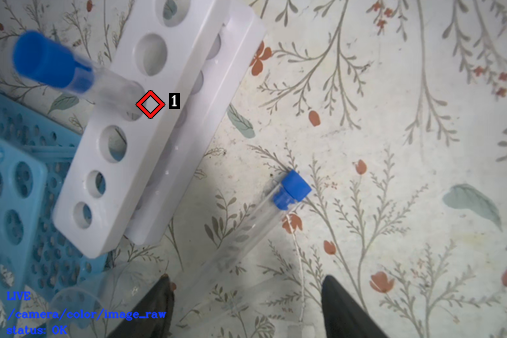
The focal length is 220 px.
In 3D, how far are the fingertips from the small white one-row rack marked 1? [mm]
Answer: 88 mm
